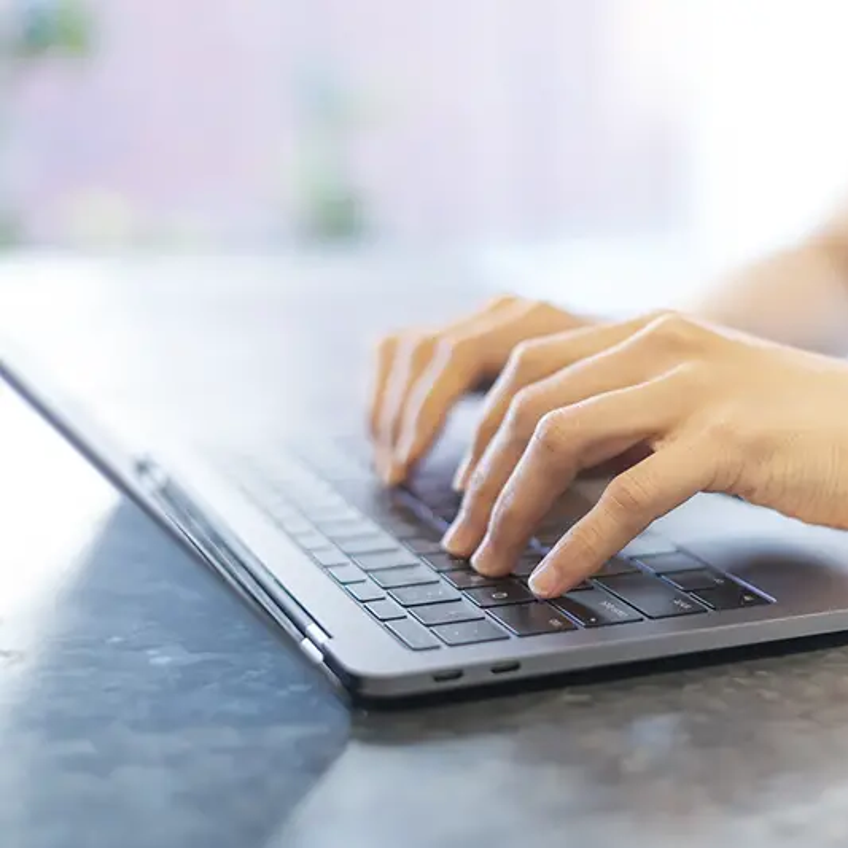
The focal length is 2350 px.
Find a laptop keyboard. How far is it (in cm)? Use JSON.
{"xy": [444, 584], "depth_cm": 67.1}
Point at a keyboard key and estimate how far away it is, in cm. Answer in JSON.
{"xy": [651, 595], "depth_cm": 66.3}
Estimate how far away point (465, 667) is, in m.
0.61
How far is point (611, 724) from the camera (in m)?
0.60
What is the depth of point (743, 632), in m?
0.64
